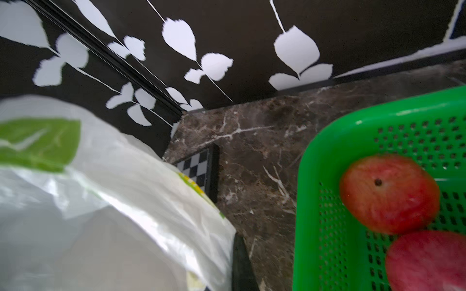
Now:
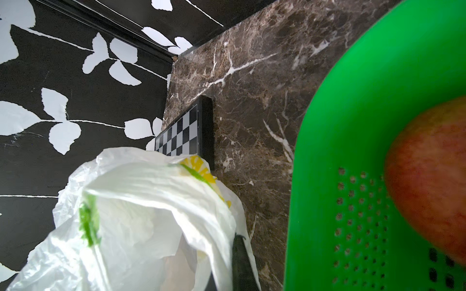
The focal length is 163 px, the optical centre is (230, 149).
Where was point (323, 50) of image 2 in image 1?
[303, 130]
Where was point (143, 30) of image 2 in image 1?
[167, 88]
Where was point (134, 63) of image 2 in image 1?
[150, 109]
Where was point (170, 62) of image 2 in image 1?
[179, 115]
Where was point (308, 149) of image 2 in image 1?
[305, 169]
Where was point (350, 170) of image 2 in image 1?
[323, 184]
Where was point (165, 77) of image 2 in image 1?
[171, 125]
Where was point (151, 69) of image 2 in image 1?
[162, 116]
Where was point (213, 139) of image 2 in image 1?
[218, 177]
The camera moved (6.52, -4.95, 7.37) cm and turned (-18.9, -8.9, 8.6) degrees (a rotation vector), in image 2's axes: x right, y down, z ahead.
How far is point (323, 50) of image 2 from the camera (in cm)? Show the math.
In image 1: (303, 130)
Lens distortion: small, but non-square pixels can throw off triangulation
Depth by eye ~ 18.0 cm
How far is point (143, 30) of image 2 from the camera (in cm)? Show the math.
In image 1: (167, 88)
Lens distortion: small, but non-square pixels can throw off triangulation
Depth by eye ~ 48.6 cm
